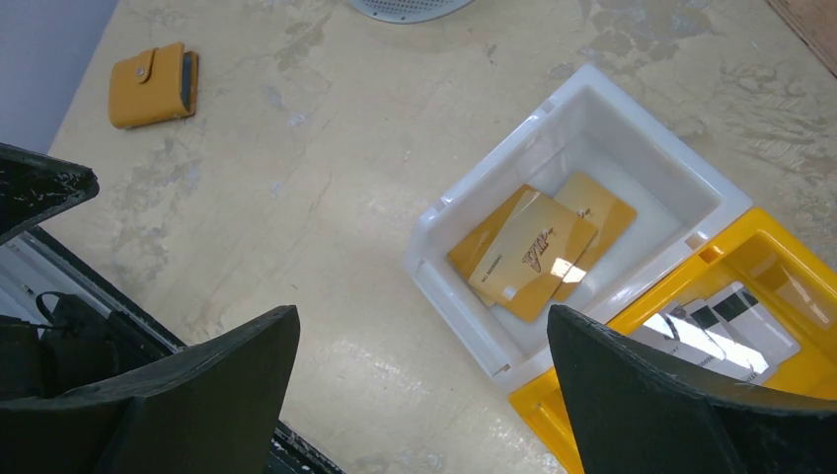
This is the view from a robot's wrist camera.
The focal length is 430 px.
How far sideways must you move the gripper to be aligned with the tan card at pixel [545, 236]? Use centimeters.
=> Something like 9.0 cm right.
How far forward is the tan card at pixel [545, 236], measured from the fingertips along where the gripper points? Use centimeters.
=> It's 13.9 cm.
